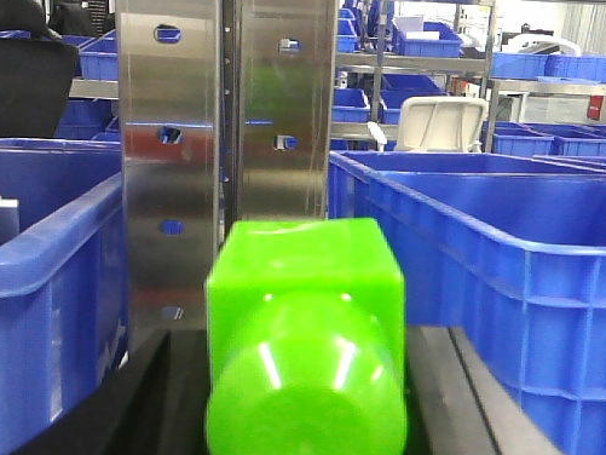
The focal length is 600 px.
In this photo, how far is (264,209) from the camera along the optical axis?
31.2 cm

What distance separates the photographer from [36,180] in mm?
666

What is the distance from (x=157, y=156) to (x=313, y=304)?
0.714ft

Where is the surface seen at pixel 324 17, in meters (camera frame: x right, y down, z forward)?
(0.011, -0.102, 0.287)

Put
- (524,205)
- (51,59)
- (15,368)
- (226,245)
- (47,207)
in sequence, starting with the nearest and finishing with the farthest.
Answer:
(226,245), (15,368), (47,207), (524,205), (51,59)

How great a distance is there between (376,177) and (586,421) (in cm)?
32.1

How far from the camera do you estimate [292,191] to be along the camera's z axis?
310 mm

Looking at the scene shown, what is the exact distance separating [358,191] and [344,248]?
571 millimetres

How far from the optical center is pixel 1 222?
243 mm

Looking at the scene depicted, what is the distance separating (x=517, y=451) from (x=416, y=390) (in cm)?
1.7

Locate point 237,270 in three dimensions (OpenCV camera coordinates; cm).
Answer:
(-1.0, 0.7, 9.6)

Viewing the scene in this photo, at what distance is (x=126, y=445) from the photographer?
0.085 meters

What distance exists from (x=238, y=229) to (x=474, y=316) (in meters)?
0.285

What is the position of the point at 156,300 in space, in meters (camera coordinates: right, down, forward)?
(-0.076, 0.038, 0.315)

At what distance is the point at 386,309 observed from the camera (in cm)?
9.3

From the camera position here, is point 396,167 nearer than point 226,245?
No

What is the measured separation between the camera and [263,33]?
285 mm

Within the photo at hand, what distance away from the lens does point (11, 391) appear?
0.248m

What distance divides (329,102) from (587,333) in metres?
0.176

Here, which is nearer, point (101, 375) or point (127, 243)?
point (127, 243)

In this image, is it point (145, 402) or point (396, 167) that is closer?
point (145, 402)

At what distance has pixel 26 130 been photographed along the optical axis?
2195mm

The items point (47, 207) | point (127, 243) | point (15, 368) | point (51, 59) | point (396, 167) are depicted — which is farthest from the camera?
point (51, 59)
